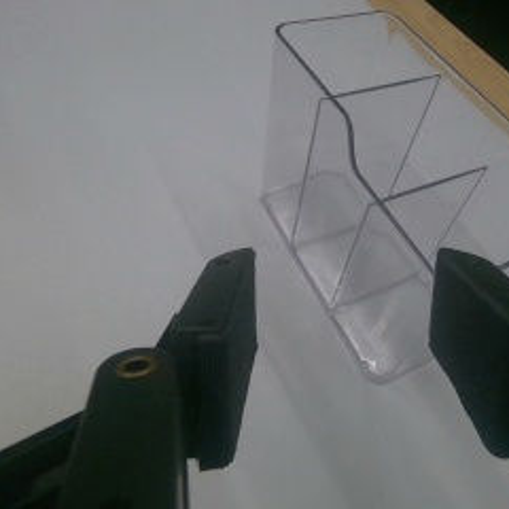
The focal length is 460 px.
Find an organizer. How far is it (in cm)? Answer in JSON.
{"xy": [389, 124], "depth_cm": 20.3}
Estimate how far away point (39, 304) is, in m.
0.209
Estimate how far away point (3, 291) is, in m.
0.210
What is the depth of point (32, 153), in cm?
26.1
